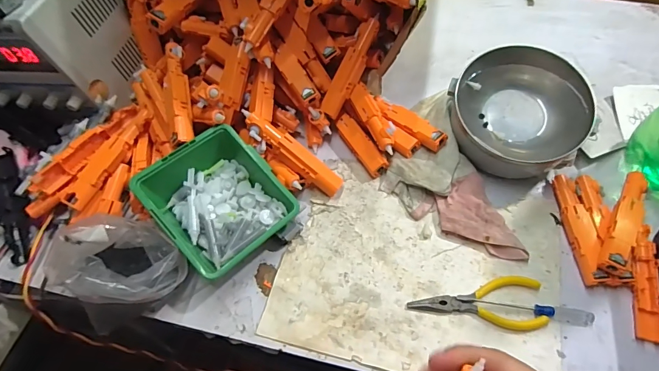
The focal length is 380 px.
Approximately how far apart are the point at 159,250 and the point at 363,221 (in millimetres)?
199

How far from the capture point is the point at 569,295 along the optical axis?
35.9 cm

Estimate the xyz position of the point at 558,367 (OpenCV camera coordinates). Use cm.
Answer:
(20.7, 16.4, 32.8)

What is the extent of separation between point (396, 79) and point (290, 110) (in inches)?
5.98

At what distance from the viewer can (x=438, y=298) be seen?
0.361m

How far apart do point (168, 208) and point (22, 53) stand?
0.644ft

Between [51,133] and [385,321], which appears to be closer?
[385,321]

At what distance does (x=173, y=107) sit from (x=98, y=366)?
30.57 inches

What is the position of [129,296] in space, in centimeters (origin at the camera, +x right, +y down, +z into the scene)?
(-16.9, 9.4, 34.2)

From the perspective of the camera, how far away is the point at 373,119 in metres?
0.428

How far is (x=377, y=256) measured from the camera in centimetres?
39.1

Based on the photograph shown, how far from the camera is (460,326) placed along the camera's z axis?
0.353 m

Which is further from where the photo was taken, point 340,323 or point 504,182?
point 504,182

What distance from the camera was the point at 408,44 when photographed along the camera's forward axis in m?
0.540

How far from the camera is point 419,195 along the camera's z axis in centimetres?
41.6

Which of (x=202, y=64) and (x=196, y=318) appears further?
(x=202, y=64)

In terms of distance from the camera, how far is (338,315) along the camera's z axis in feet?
1.195

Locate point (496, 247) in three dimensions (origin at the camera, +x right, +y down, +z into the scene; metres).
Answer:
(0.173, 0.064, 0.379)

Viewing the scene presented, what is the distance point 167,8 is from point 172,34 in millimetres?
61

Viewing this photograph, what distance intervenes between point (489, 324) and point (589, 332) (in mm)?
93

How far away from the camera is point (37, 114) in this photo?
0.440 metres
